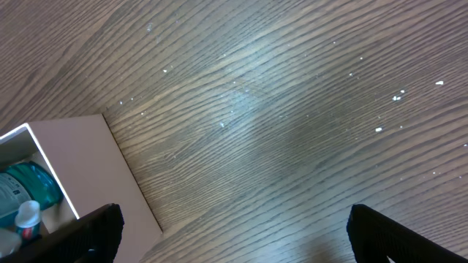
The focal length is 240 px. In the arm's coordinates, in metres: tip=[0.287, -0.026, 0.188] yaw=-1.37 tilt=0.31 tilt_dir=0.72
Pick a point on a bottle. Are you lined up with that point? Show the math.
Bottle: pixel (28, 183)
Spot straight below the gripper: (258, 133)
Offset right in the image ~ -0.307 m
Offset up in the image ~ -0.074 m
Image right, in the arm's axes = (cos(yaw), sin(yaw)) = (cos(-1.37), sin(-1.37)) = (0.199, -0.980)
Image up, in the arm's axes = (-sin(yaw), cos(yaw)) = (0.980, 0.199)
Move = offset right * image right + offset up * image up = -0.307 * (0.199, -0.980) + (-0.074) * (0.980, 0.199) = (-0.134, 0.286) m
New position = tip + move = (0.287, -0.026) + (-0.134, 0.286) = (0.153, 0.260) m
Length of the move = sqrt((-0.134)**2 + 0.286**2) = 0.316 m
Lined up (within 0.02 m)? 0.316 >= 0.02, so no
